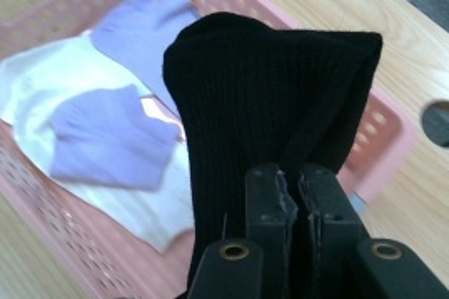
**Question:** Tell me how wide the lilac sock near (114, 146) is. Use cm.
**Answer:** 9.2cm or so.

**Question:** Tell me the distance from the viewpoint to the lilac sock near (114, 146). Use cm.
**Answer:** It's about 28.9cm away.

